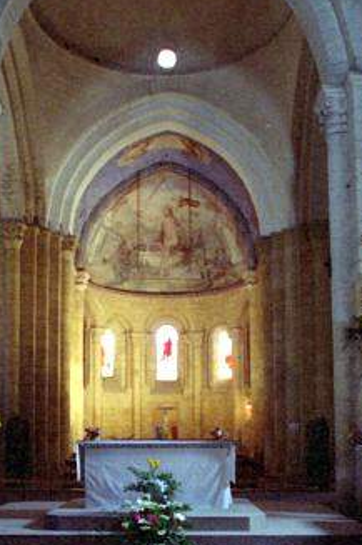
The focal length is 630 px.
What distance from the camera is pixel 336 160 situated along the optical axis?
1125cm

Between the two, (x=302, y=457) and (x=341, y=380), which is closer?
(x=341, y=380)

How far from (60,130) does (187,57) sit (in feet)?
13.9

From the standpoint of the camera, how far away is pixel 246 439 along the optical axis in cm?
2344

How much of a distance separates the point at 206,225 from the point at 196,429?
333 inches

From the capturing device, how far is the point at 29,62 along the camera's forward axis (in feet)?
61.5

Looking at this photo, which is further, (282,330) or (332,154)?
(282,330)

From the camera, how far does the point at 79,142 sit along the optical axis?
65.3 feet

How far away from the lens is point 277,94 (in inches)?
748

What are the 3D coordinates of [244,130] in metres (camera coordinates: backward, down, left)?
(-19.95, -3.94, -1.83)

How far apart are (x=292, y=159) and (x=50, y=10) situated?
25.0ft

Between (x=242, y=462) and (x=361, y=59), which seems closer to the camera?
(x=361, y=59)

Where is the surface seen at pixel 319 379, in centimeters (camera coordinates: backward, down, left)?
(-1601, 277, -352)

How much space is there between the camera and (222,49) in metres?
19.9

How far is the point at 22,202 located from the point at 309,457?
10.4 m

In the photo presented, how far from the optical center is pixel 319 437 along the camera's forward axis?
14826mm

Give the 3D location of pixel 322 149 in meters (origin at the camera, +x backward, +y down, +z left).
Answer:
(-17.59, -3.01, -3.65)

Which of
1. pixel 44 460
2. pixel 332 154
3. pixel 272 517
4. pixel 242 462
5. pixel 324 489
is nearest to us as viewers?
pixel 272 517

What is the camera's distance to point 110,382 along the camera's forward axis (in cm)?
2679

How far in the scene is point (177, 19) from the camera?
19.6m

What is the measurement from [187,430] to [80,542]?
18996 millimetres

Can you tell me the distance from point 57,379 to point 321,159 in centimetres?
927

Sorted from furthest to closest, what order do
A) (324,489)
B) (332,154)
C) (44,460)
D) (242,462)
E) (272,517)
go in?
(242,462) → (44,460) → (324,489) → (332,154) → (272,517)
